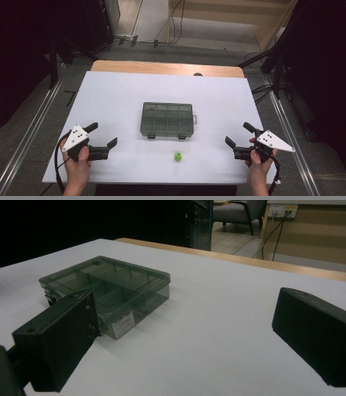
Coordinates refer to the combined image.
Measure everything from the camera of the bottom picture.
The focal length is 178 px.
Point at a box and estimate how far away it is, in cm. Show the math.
Position in the image: (105, 287)
Edge pixels: (39, 279), (155, 309)
Size in the image = √((155 - 39)² + (309 - 279)²) = 120 px
True size ≈ 21.3 cm
Distance from the camera = focal length × true size / size in the image = 178 × 21.3 / 120 = 31.6 cm
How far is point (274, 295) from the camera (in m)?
0.310
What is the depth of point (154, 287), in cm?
27.3
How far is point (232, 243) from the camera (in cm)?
271.2
